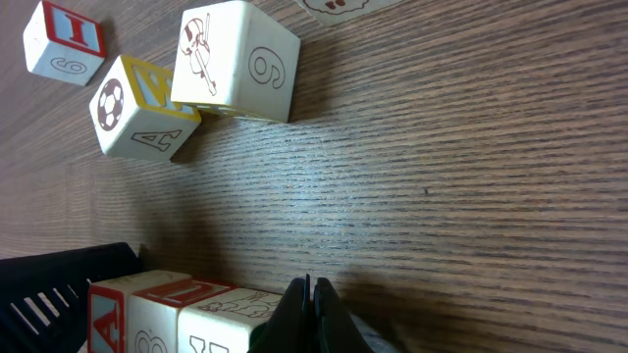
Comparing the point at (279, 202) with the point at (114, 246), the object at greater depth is the point at (114, 246).
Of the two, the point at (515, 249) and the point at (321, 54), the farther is the point at (321, 54).
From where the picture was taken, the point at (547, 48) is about 74 mm away.
